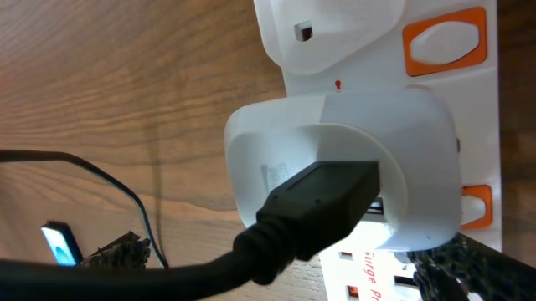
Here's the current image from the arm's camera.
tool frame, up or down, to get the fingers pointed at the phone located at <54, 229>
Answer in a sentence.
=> Go down.
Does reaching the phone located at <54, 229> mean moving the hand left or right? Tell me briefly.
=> Left, no doubt.
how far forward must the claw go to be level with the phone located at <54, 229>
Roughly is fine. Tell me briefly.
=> Still 20 cm.
